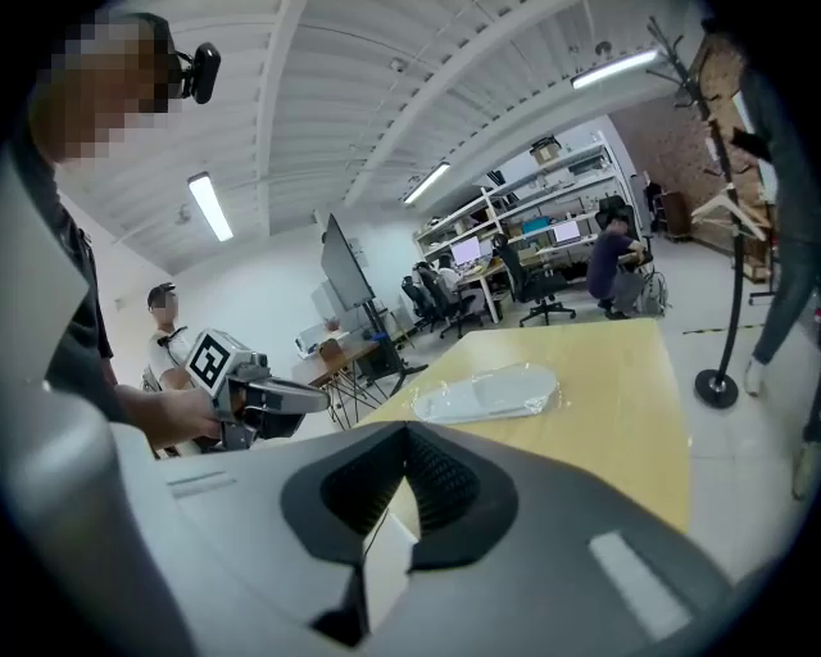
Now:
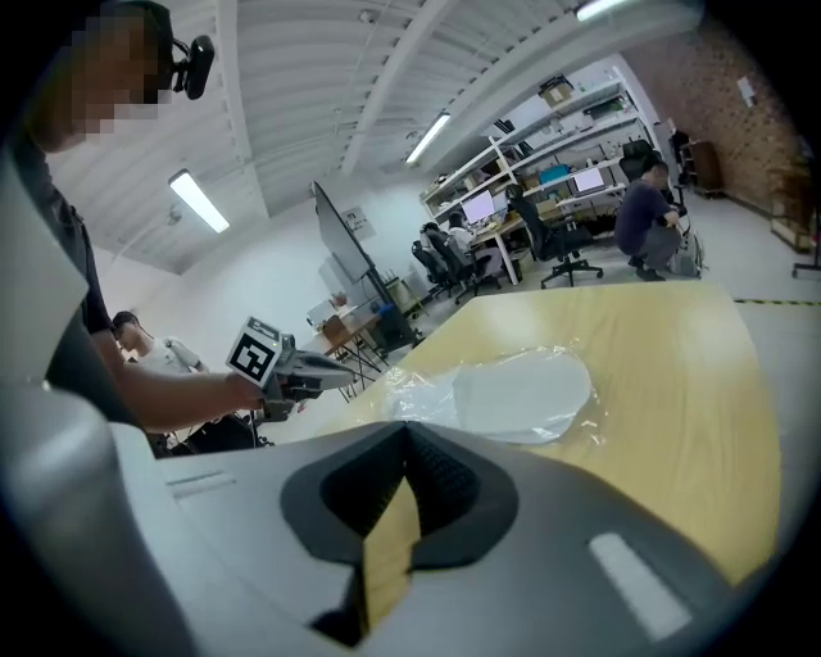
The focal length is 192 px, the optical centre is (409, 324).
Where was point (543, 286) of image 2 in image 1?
[521, 325]
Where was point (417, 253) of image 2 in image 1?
[406, 288]
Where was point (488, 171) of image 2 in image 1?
[477, 218]
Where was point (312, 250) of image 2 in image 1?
[307, 273]
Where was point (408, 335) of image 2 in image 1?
[395, 365]
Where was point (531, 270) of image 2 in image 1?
[511, 310]
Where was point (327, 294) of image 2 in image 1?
[319, 318]
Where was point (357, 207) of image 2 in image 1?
[355, 238]
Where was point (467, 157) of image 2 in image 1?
[459, 203]
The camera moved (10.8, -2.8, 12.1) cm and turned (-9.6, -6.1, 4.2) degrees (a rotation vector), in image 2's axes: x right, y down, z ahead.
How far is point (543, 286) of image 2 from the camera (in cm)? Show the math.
Same point in image 1: (521, 325)
Lens distortion: too large to triangulate
Depth ~ 176.9 cm
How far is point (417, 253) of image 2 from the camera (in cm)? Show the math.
Same point in image 1: (406, 288)
Lens distortion: small
With the camera's turn undone = (406, 288) rotated by (9.6, 6.1, -4.2) degrees = (423, 253)
Shift in x = 423 - 417 = 6 px, too small to triangulate
Depth ~ 301.9 cm
